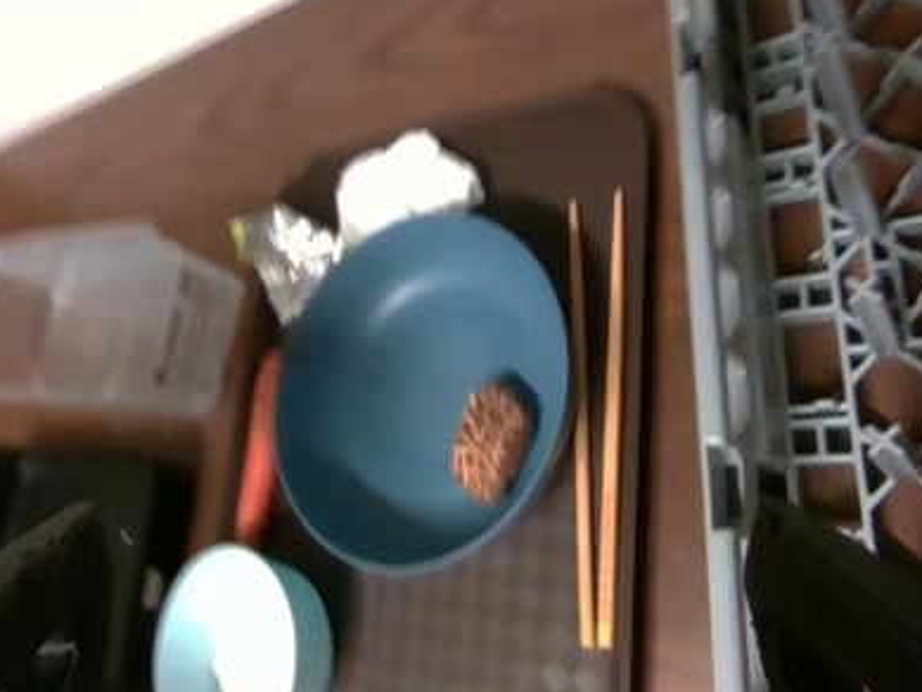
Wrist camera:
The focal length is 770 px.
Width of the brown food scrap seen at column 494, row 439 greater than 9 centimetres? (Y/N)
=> N
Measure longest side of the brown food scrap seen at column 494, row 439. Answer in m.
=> Somewhere around 0.061 metres.
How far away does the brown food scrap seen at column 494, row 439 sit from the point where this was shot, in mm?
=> Depth: 416 millimetres.
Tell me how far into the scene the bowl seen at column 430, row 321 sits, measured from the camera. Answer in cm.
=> 49.1 centimetres, roughly.
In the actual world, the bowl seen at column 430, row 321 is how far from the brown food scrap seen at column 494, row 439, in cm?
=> About 10.3 centimetres.
